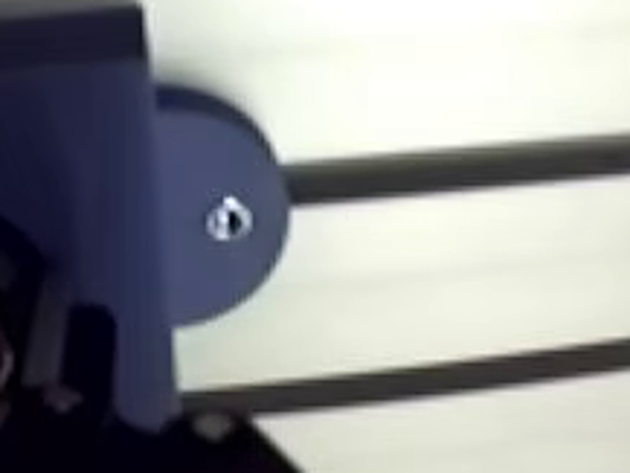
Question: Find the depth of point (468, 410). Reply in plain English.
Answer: I'd estimate 9.5 inches.

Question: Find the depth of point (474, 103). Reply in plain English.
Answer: I'd estimate 8.0 inches.

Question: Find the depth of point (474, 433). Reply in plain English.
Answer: I'd estimate 9.7 inches.

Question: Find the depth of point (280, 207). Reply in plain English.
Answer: I'd estimate 7.7 inches.

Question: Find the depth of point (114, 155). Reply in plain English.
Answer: I'd estimate 6.6 inches.

